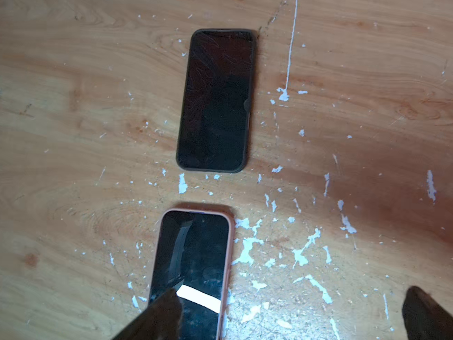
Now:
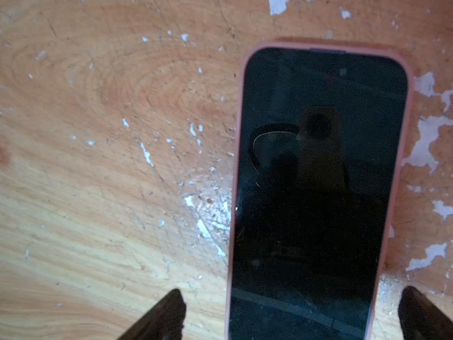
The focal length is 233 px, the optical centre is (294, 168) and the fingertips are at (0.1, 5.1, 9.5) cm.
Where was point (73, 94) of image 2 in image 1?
[81, 228]
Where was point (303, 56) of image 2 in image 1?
[187, 214]
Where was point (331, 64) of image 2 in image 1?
[198, 218]
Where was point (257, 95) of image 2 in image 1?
[166, 232]
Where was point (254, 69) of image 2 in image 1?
[166, 219]
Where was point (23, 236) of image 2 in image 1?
[29, 310]
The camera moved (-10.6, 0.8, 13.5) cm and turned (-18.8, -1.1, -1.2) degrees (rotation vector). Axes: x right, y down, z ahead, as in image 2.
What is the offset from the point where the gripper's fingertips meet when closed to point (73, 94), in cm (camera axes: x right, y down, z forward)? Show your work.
In image 1: (81, 228)
Lens distortion: small, but non-square pixels can throw off triangulation
Depth ≈ 12.3 cm
Right of the camera ≈ -11.7 cm
Down from the camera ≈ -3.6 cm
Offset = (right, down, depth) - fingertips = (-11.7, -3.6, 12.3) - (0.1, 5.1, 9.5) = (-11.8, -8.7, 2.8) cm
Between the fingers? no
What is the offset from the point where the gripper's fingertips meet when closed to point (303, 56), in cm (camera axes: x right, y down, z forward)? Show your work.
In image 1: (187, 214)
Lens distortion: small
Without the rotation = (187, 214) rotated by (18.8, 1.1, 1.2) degrees = (193, 135)
Parallax in x = 193 - 303 = -110 px
Pixels from centre = 193 - 294 = -101 px
Depth = (focal length * move right - pixels from centre * move ahead) / parallax = (233 * (-10.6) - (-101) * 13.5) / (-110) = (-2469.8 - (-1363.5)) / (-110) = -1106.3 / (-110) = 10.1 cm
Right of the camera ≈ 0.4 cm
Down from the camera ≈ -4.5 cm
Offset = (right, down, depth) - fingertips = (0.4, -4.5, 10.1) - (0.1, 5.1, 9.5) = (0.3, -9.6, 0.6) cm
Between the fingers? no
